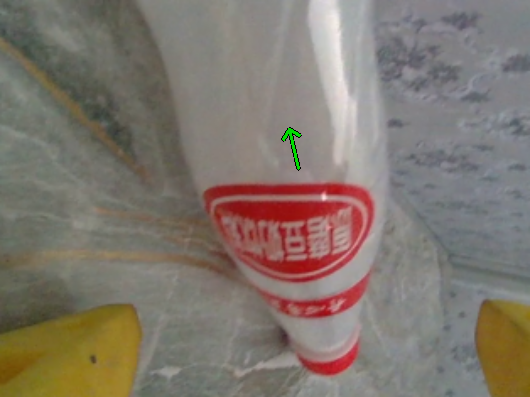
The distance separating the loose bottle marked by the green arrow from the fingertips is 4.6 cm.
